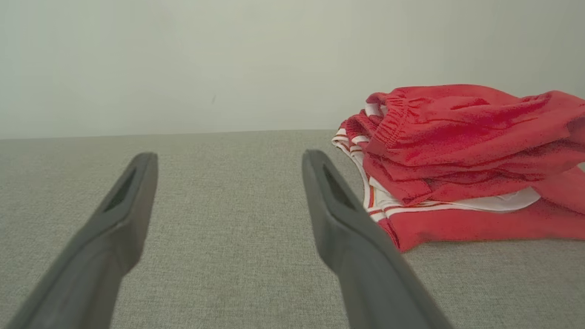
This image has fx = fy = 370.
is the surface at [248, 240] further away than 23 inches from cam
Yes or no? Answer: No.
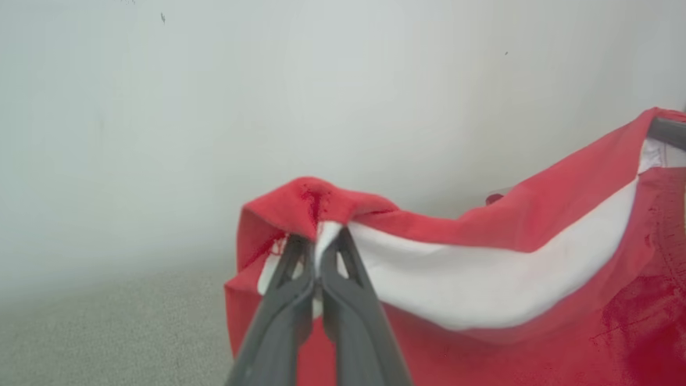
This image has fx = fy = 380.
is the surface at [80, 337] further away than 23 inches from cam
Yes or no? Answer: No.
